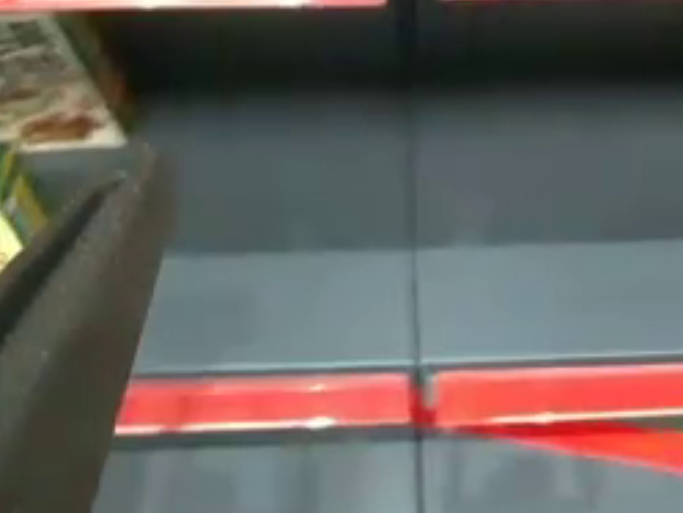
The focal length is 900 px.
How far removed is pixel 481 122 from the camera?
0.70m

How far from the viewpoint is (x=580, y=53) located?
71.8 centimetres

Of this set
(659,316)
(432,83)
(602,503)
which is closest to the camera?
(659,316)

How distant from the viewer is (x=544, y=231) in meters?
0.64

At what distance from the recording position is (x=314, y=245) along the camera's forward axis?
0.65 metres

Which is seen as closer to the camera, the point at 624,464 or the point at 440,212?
the point at 440,212

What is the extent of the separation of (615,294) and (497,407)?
0.375 ft

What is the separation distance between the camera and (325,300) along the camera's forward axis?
0.63 meters

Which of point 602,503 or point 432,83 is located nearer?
point 432,83

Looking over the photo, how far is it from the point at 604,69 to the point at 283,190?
0.929 feet

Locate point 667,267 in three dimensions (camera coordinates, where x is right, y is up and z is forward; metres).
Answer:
(0.236, -0.008, 0.621)

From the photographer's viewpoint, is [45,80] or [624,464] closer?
[45,80]

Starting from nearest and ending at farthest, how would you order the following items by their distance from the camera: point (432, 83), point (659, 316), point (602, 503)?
point (659, 316) < point (432, 83) < point (602, 503)

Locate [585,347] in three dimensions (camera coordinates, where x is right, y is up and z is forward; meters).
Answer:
(0.167, -0.062, 0.594)

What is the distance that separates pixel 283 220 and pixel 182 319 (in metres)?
0.10

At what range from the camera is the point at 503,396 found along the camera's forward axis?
609mm

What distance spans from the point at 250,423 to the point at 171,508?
1.208 feet

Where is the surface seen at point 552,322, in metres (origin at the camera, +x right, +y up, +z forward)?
(0.147, -0.045, 0.605)

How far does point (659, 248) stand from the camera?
2.063ft

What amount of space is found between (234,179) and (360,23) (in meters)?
0.16

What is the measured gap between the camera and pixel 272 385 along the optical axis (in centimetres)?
61.6

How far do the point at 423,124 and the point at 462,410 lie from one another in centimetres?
22.6

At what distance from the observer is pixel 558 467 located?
93.3cm
